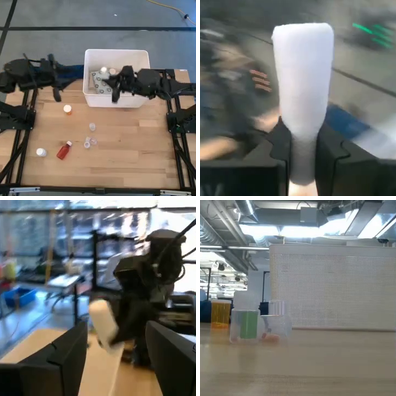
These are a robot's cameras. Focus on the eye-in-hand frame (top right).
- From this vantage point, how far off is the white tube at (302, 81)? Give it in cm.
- The depth is 7.9 cm.
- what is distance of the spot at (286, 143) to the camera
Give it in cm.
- It's roughly 7.2 cm from the lens.
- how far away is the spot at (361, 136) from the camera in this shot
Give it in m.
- About 0.516 m from the camera.
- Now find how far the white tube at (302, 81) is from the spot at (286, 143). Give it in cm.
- Straight line: 2.7 cm.
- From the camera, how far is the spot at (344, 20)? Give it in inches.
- The spot at (344, 20) sits about 116.9 in away.
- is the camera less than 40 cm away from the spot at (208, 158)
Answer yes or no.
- No.
